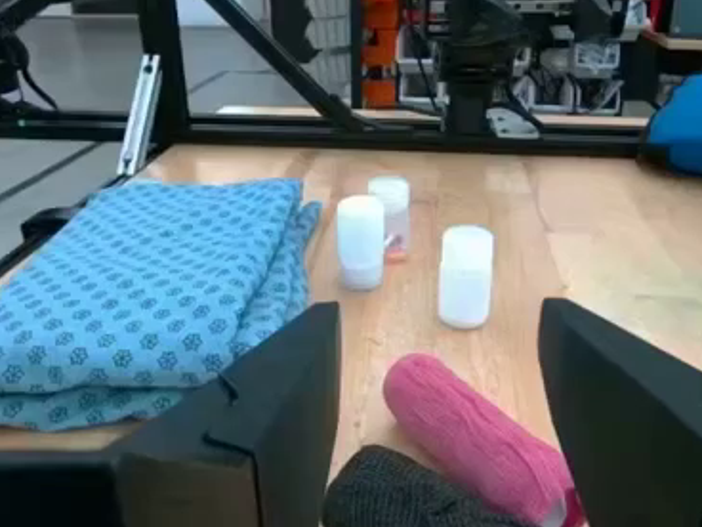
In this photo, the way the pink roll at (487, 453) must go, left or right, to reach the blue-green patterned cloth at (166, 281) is left.
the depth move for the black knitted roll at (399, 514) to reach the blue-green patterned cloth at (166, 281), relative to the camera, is farther
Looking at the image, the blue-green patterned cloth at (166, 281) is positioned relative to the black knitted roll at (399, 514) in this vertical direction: up.
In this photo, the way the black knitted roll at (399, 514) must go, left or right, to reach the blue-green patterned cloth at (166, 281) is left.
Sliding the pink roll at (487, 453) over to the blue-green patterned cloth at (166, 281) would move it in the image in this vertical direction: up.
